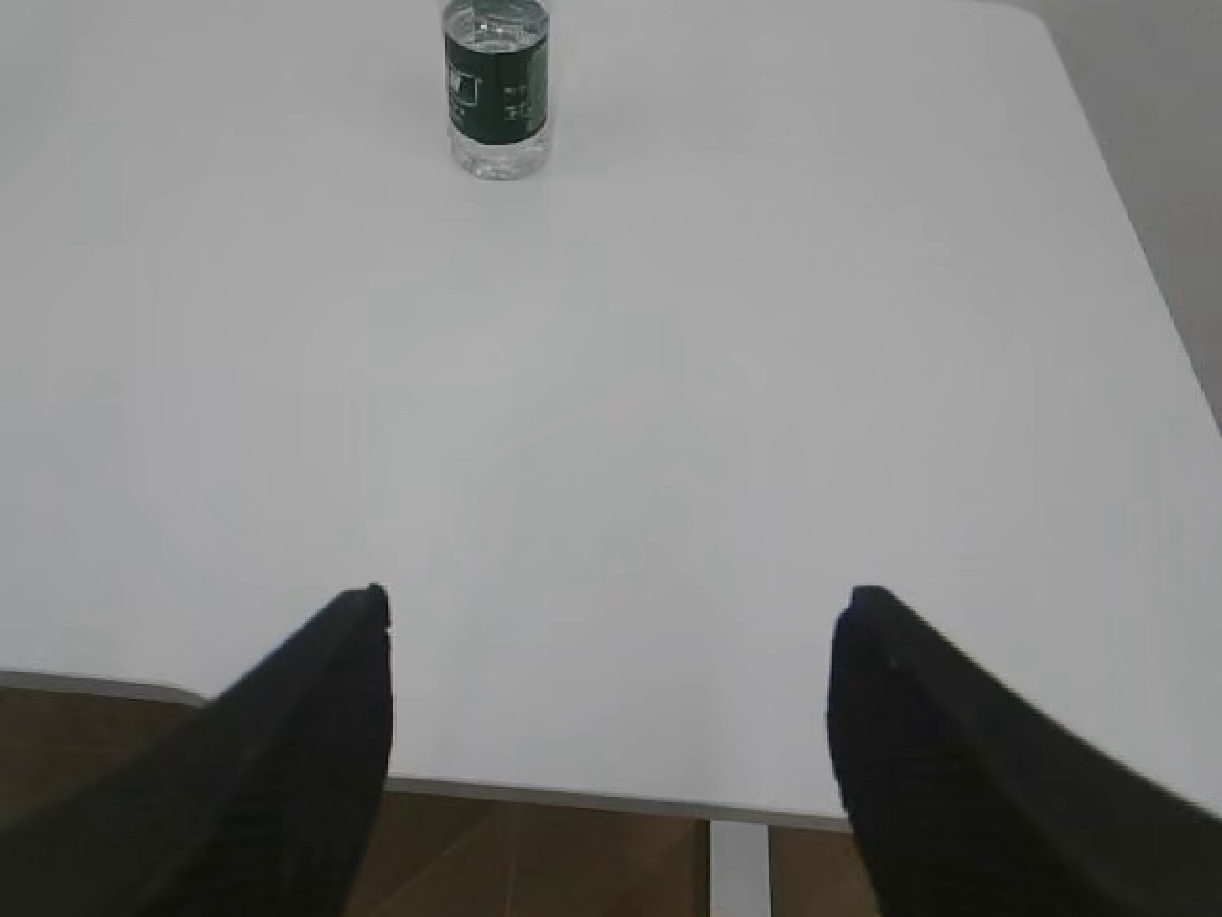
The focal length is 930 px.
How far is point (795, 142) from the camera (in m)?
0.581
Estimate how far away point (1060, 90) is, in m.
0.640
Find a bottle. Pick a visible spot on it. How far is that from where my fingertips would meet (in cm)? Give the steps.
Where the fingertips would meet: pixel (607, 620), depth ≈ 12.1 cm
Bottle: pixel (493, 37), depth ≈ 46.9 cm
Ahead = object depth - fingertip depth = 46.9 - 12.1 = 34.8 cm
Right of the fingertips ≈ -6.0 cm
Down from the fingertips ≈ -21.8 cm
Total distance = √(ahead² + right² + down²) = √(34.8² + (-6.0)² + (-21.8)²) = 41.5 cm
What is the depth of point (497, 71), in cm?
47.9
